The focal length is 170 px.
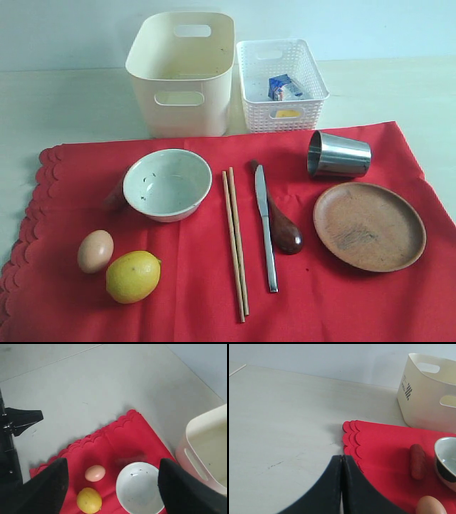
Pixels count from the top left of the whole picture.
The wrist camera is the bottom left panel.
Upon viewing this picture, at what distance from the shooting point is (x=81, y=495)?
439mm

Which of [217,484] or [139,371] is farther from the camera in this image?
[139,371]

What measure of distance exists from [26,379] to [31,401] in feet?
0.377

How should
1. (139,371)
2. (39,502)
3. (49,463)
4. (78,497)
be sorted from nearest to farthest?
(39,502) < (78,497) < (49,463) < (139,371)

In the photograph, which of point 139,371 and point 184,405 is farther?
point 139,371

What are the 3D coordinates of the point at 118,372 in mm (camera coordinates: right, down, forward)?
(24, -198, 699)

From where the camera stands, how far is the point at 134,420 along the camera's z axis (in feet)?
1.900

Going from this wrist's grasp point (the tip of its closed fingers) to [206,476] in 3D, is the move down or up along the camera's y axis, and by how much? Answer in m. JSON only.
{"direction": "down", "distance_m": 0.084}

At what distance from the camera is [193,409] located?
601 mm

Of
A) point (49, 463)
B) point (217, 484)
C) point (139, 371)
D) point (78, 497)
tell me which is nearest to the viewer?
point (217, 484)

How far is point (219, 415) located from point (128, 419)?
0.852ft

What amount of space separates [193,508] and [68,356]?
0.780m

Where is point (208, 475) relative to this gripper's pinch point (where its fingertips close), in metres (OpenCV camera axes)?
(0.199, 0.079, 0.250)

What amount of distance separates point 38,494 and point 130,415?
1.724 ft

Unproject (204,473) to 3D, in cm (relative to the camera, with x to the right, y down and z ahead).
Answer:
(19.9, 11.2, 38.2)

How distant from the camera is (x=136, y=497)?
0.470 metres

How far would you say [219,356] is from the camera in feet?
1.814

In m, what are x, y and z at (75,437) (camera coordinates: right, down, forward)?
(-0.124, 0.050, 0.574)

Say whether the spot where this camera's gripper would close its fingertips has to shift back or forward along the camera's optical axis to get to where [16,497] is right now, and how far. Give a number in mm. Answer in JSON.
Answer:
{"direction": "back", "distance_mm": 49}

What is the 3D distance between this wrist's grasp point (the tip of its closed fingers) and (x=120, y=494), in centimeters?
36.2

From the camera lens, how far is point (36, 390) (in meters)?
0.673

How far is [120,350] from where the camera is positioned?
757 millimetres

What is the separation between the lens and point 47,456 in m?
0.547

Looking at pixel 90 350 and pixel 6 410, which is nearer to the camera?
pixel 6 410

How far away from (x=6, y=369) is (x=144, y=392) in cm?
57.5

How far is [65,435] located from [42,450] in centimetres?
8.2

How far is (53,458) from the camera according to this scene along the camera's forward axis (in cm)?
53.7
